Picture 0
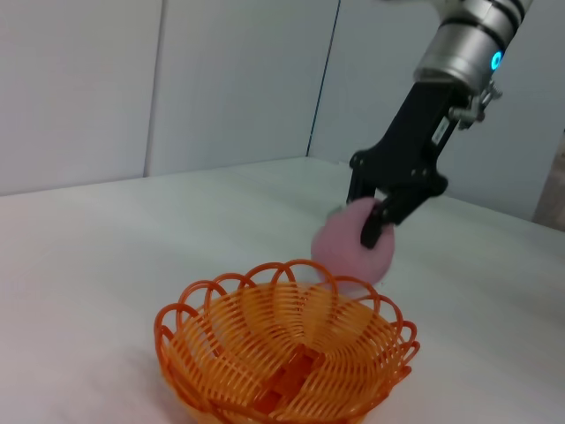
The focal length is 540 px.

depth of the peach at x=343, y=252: 36.8 cm.
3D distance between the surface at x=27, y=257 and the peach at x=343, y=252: 22.1 cm.
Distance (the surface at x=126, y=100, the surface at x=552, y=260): 48.7 cm.
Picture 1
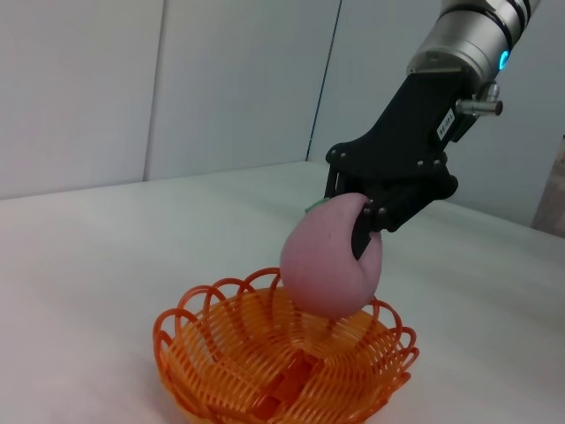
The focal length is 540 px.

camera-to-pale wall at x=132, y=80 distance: 54.8 cm.
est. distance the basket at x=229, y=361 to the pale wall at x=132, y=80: 35.7 cm.
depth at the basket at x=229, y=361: 29.1 cm.
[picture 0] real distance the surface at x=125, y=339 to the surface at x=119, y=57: 32.2 cm.
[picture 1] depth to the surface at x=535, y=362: 37.7 cm.
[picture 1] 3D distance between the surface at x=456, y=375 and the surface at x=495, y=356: 5.1 cm.
